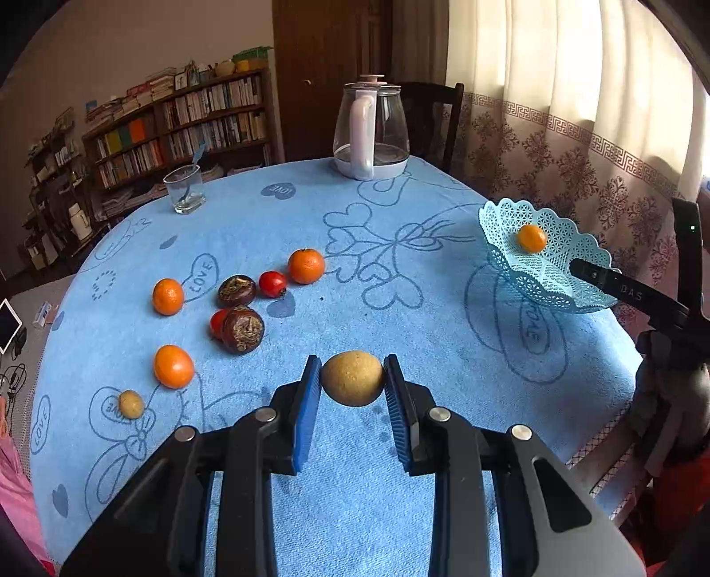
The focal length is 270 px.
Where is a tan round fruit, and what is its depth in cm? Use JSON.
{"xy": [353, 375], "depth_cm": 10.5}
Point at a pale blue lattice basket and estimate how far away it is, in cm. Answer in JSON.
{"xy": [560, 285], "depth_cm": 27.9}
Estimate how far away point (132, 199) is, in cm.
162.8
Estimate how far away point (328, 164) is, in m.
0.549
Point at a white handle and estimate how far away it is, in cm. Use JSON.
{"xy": [366, 99], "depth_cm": 36.4}
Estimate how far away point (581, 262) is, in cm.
19.3
